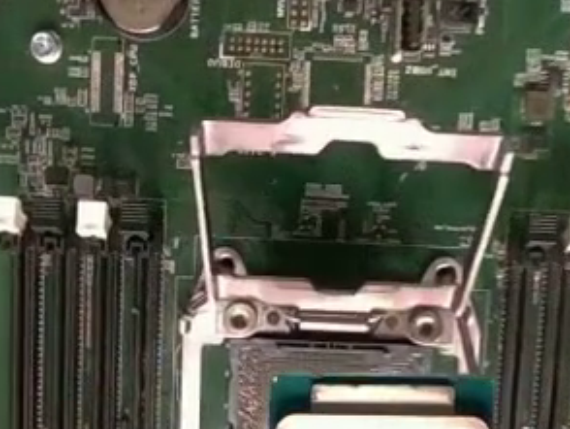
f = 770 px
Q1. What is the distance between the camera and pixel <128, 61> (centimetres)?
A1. Estimated at 19.5 centimeters.

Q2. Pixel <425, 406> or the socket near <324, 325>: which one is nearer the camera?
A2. Should be pixel <425, 406>.

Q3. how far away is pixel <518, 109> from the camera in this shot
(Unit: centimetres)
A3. It's about 19.2 centimeters away.

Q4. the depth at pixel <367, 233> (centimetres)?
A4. Roughly 19.7 centimeters from the viewpoint.

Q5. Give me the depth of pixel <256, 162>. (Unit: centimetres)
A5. Close to 19.6 centimeters.

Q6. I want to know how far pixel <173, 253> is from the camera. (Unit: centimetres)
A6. It's about 20.0 centimeters away.

